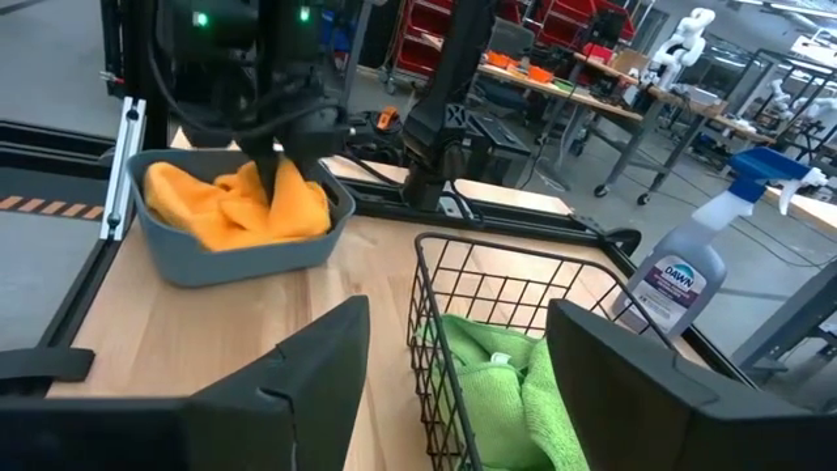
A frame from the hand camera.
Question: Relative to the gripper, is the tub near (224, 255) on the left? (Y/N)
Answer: Y

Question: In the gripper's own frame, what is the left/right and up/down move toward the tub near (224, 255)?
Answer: left 19.1 cm / down 9.4 cm

